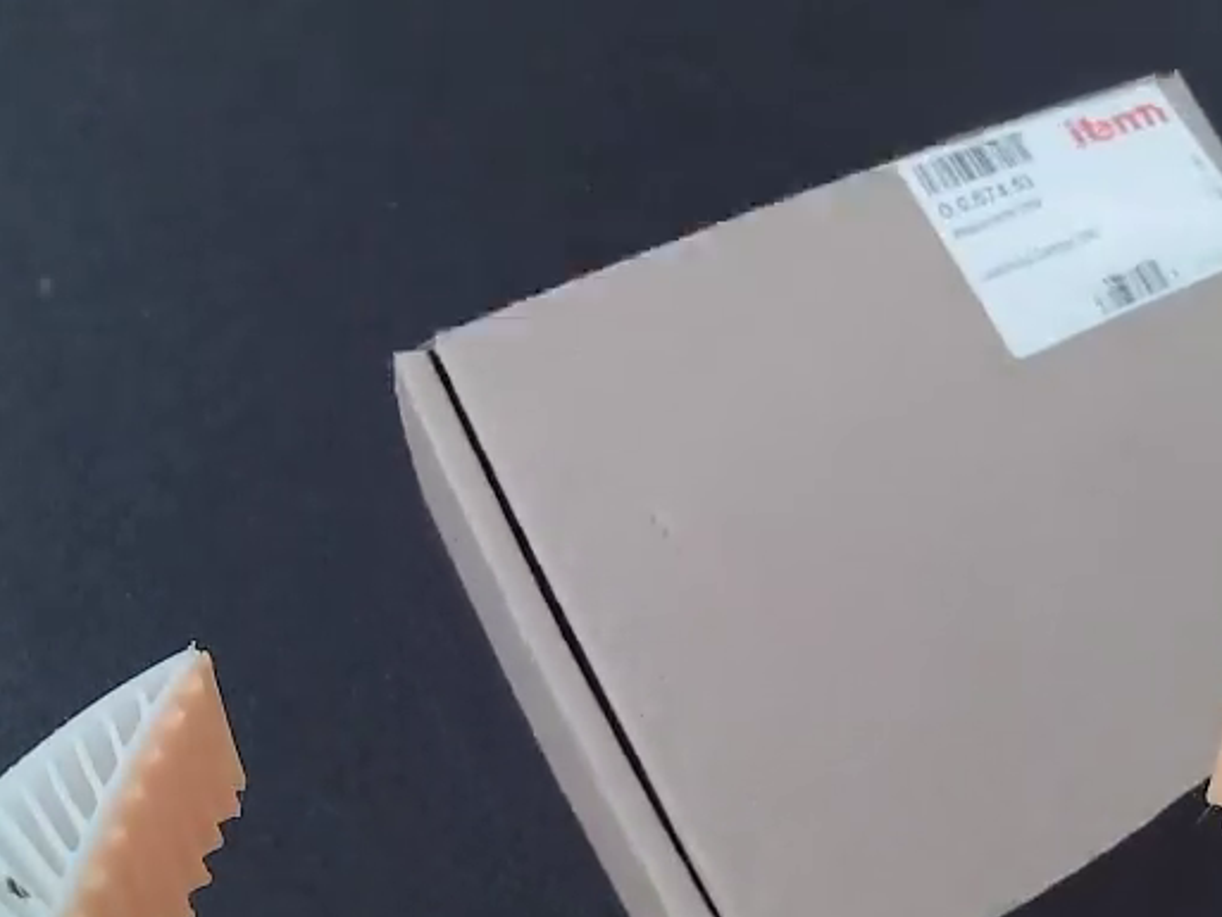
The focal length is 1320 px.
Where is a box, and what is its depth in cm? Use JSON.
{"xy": [918, 570], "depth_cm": 21.8}
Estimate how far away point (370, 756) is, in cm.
28.3
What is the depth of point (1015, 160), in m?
0.25
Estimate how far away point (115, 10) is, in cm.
32.2
